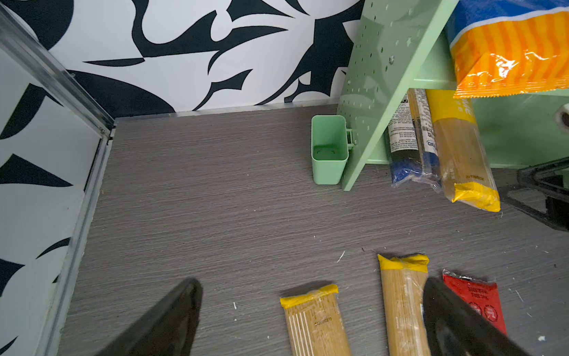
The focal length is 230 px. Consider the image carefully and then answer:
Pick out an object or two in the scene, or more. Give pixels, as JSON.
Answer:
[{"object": "small green cup", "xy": [329, 150]}]

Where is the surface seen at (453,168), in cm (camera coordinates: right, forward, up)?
(24.4, 30.5, 1.2)

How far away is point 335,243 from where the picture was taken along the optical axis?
42.1cm

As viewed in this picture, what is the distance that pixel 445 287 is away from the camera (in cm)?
7.6

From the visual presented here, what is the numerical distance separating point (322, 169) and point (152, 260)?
0.325 m

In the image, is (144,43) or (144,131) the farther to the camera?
(144,131)

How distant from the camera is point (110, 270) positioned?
16.72 inches

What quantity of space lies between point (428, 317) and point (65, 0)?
1.887 ft

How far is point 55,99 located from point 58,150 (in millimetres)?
94

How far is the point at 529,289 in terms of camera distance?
0.370 m

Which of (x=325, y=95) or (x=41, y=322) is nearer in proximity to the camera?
(x=41, y=322)

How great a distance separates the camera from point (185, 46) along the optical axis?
17.68 inches

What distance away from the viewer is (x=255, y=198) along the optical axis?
0.465 metres

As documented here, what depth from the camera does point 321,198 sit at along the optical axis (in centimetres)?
45.8

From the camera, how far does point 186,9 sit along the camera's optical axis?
1.295 feet

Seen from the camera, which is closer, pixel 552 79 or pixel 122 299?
pixel 552 79

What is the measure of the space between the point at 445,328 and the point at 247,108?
571 millimetres

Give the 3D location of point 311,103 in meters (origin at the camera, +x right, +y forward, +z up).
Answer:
(0.076, 0.596, 0.186)
